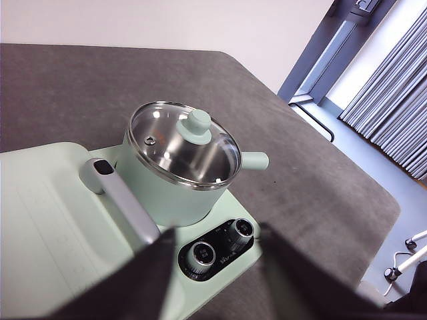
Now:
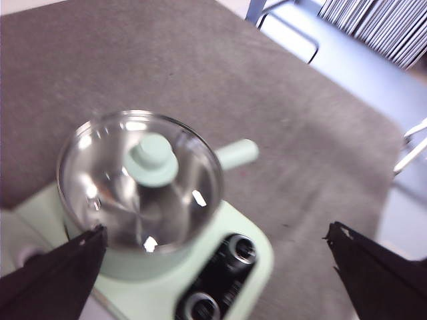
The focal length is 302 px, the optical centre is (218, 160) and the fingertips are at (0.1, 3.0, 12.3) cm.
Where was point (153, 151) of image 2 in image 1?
[199, 118]
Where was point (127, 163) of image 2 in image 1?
[177, 127]
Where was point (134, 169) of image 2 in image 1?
[182, 129]
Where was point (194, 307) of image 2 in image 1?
[197, 246]
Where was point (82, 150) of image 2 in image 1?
[148, 114]
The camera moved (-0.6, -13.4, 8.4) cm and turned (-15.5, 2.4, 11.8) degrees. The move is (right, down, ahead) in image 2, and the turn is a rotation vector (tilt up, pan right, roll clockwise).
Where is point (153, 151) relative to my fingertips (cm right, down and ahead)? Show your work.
Same point in image 1: (199, 118)
Lens distortion: small
Corrected for the turn = (199, 118) rotated by (15.5, -2.4, -11.8) degrees = (167, 36)
Shift in y = 36 − 151 = -115 px
Pixels from centre = 36 − 160 = -124 px
Depth = (focal length × move down − pixels from centre × move ahead) ÷ shift = (302 × (-13.4) − (-124) × 8.4) ÷ (-115) = (-4046.8 − (-1041.6)) ÷ (-115) = -3005.2 ÷ (-115) = 26.1 cm
Right of the camera = (x − centre x) × depth ÷ focal length = (153 − 218) × 26.1 ÷ 302 = -5.6 cm
Down from the camera = (y − centre y) × depth ÷ focal length = (151 − 160) × 26.1 ÷ 302 = -0.8 cm
Offset = (right, down, depth) − fingertips = (-5.6, -0.8, 26.1) − (0.1, 3.0, 12.3) = (-5.7, -3.8, 13.8) cm
Between the fingers? no
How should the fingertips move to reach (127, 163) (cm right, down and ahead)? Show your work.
Same point in image 1: (177, 127)
Lens distortion: small
Corrected for the turn = (177, 127) rotated by (15.5, -2.4, -11.8) degrees = (146, 51)
Shift in y = 51 − 163 = -112 px
Pixels from centre = 51 − 160 = -109 px
Depth = (focal length × move down − pixels from centre × move ahead) ÷ shift = (302 × (-13.4) − (-109) × 8.4) ÷ (-112) = (-4046.8 − (-915.6)) ÷ (-112) = -3131.2 ÷ (-112) = 28.0 cm
Right of the camera = (x − centre x) × depth ÷ focal length = (127 − 218) × 28.0 ÷ 302 = -8.4 cm
Down from the camera = (y − centre y) × depth ÷ focal length = (163 − 160) × 28.0 ÷ 302 = 0.3 cm
Offset = (right, down, depth) − fingertips = (-8.4, 0.3, 28.0) − (0.1, 3.0, 12.3) = (-8.5, -2.7, 15.7) cm
Between the fingers? no
